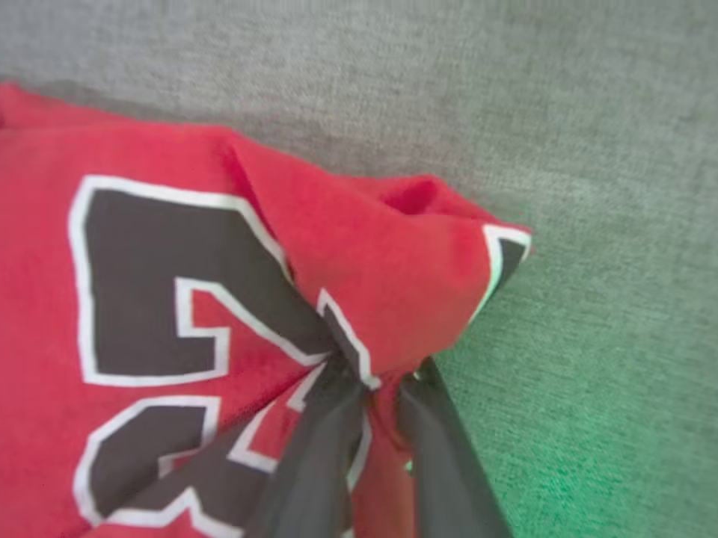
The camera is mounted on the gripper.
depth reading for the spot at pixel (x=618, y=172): 8 cm
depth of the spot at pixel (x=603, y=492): 8 cm
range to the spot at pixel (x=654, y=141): 8 cm
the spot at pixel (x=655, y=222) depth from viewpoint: 8 cm
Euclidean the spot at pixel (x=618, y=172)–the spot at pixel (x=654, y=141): 1 cm
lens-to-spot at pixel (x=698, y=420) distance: 8 cm
